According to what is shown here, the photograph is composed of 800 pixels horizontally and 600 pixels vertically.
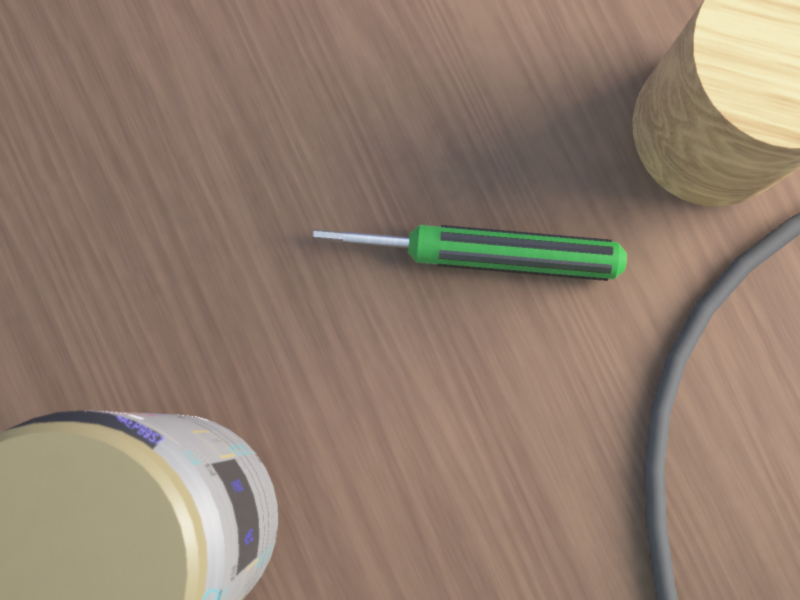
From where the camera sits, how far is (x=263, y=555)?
1.091 feet

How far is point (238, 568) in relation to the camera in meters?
0.277

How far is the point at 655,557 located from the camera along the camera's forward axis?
362 millimetres

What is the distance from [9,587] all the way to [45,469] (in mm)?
25

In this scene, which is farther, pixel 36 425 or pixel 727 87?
pixel 727 87

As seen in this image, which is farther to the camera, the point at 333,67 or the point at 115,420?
the point at 333,67

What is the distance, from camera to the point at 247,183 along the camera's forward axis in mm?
381

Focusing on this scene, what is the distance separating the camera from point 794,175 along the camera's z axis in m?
0.381

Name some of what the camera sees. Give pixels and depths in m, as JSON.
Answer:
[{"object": "screwdriver", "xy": [500, 250], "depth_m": 0.366}]

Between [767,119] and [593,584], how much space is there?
15.8 cm

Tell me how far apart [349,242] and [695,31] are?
128 mm

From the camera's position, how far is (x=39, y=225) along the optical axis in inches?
14.94

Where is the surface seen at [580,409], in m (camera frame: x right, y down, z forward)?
(0.059, 0.036, 0.373)

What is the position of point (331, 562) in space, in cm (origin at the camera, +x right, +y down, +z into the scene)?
(-2.2, 8.5, 36.7)

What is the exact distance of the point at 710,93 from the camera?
0.302 m

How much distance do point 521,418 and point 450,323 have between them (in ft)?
0.127

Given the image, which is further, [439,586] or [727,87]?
[439,586]

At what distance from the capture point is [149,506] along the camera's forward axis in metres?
0.235
